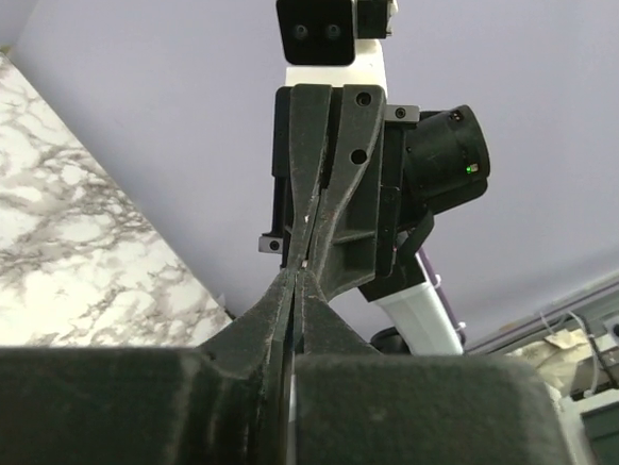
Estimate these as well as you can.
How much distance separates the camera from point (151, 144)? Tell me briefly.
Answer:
Estimated at 0.844 meters.
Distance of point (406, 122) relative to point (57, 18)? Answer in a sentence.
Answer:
I get 0.864 meters.
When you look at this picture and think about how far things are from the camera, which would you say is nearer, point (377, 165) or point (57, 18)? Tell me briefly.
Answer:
Point (377, 165).
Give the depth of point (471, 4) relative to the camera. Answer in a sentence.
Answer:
Its depth is about 0.610 meters.
